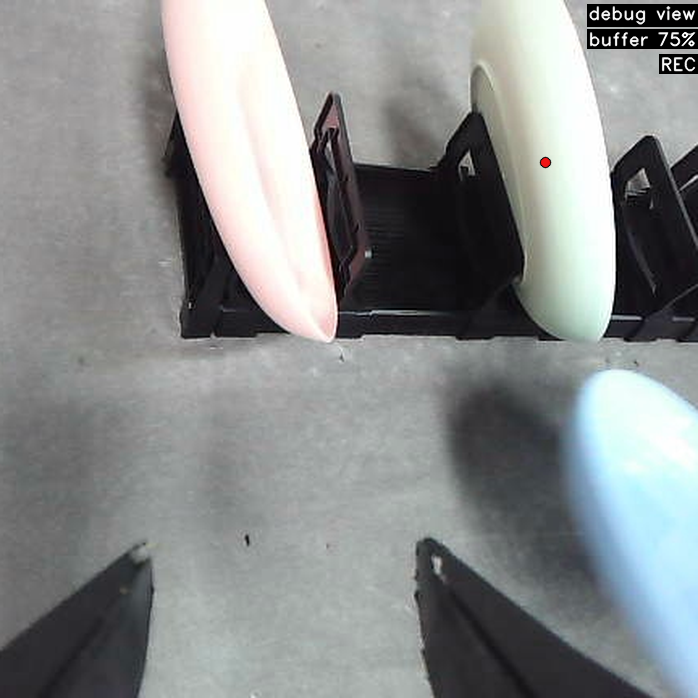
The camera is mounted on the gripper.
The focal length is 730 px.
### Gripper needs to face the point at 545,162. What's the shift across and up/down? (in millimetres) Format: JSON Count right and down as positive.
{"right_mm": 111, "down_mm": -51}

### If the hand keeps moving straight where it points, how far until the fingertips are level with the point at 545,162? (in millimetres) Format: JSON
{"value_mm": 227}

